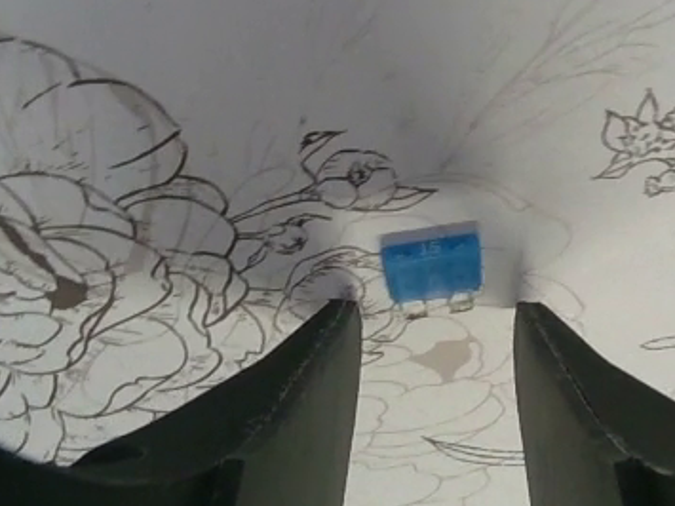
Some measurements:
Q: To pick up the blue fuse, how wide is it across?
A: Looks like 0.8 inches.
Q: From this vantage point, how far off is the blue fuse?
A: Close to 5.7 inches.
